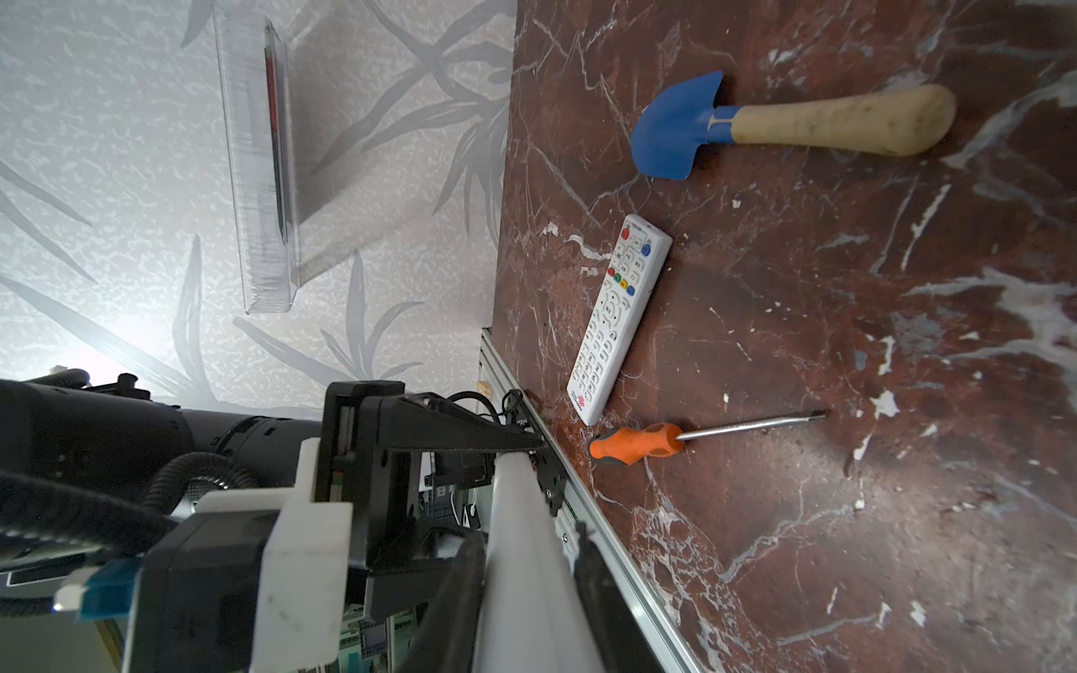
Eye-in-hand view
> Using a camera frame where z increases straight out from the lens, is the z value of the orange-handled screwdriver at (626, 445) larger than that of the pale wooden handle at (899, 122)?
yes
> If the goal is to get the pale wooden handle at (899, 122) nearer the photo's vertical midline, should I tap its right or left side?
right
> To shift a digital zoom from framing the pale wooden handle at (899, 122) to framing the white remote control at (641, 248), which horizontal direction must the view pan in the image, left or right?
left
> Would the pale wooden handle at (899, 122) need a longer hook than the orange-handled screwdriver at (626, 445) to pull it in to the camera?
no
